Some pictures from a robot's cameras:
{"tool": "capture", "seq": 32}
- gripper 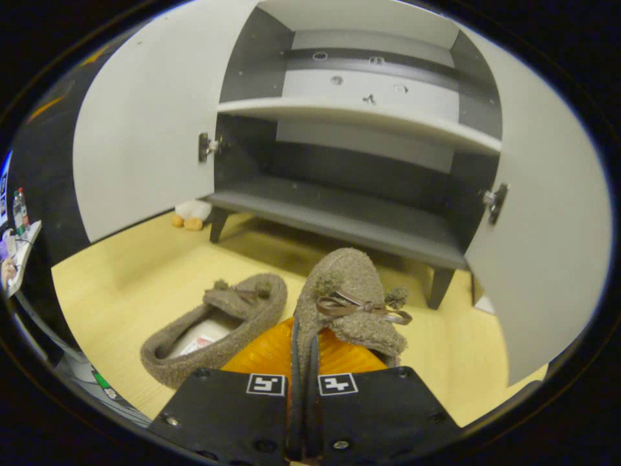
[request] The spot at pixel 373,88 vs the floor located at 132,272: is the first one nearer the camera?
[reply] Nope.
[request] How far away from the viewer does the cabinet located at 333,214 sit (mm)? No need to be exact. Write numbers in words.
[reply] Three hundred twenty-eight millimetres.
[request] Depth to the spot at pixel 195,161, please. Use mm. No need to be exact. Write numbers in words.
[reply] Two hundred ninety-eight millimetres.
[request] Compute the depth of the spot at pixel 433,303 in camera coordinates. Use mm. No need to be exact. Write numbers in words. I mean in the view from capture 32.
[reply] Two hundred ninety millimetres.
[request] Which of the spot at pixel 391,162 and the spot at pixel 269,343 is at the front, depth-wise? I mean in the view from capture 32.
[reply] The spot at pixel 269,343.
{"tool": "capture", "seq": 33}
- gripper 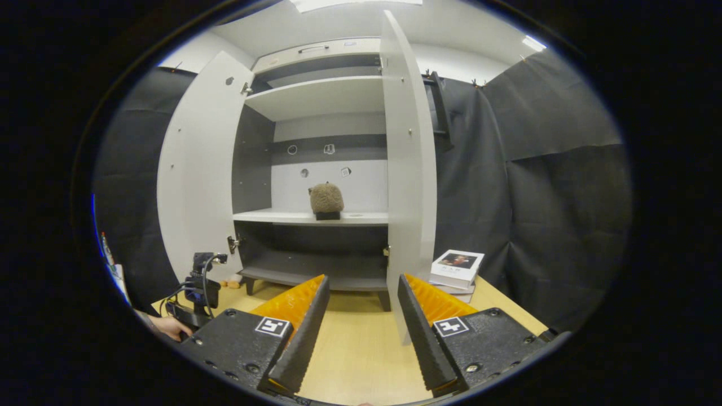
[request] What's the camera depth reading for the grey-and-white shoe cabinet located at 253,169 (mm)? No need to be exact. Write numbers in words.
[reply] Five hundred seventy-six millimetres.
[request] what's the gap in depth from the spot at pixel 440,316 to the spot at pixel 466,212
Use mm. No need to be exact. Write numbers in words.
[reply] Eight hundred nine millimetres.
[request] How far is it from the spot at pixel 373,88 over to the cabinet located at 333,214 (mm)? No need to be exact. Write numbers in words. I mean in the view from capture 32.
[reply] Four hundred twenty-nine millimetres.
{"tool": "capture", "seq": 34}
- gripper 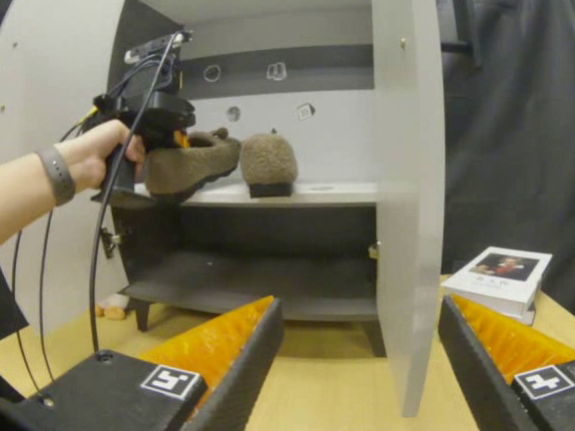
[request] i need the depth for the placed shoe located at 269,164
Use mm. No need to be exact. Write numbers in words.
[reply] Three hundred sixty-six millimetres.
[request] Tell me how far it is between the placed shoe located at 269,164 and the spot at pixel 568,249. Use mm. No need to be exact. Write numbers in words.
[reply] One thousand sixty-eight millimetres.
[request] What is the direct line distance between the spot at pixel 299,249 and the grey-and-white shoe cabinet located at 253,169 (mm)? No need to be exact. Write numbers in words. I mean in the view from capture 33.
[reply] Three hundred ninety-nine millimetres.
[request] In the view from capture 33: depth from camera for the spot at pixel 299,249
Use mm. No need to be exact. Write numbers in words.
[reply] Six hundred eighty-two millimetres.
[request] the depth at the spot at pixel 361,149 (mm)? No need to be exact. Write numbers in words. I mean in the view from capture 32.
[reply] Four hundred seventy millimetres.
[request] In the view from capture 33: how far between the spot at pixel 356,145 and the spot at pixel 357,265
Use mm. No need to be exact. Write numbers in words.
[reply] Five hundred eight millimetres.
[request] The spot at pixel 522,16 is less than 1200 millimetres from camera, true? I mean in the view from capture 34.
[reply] Yep.
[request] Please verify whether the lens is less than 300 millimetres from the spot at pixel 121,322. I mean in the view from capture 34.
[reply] Nope.
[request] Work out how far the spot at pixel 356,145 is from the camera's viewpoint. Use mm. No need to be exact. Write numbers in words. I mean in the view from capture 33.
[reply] Six hundred seventy-six millimetres.
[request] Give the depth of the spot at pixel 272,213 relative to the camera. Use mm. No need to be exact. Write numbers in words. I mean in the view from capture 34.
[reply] Seven hundred millimetres.
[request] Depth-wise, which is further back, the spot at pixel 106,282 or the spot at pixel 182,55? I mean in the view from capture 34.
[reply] The spot at pixel 182,55.
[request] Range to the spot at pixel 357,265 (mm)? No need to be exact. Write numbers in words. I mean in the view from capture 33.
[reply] Five hundred thirty-six millimetres.
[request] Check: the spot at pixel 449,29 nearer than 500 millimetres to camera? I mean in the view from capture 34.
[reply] Nope.
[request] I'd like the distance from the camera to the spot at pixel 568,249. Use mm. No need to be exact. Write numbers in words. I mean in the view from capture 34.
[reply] Seven hundred seventy-four millimetres.
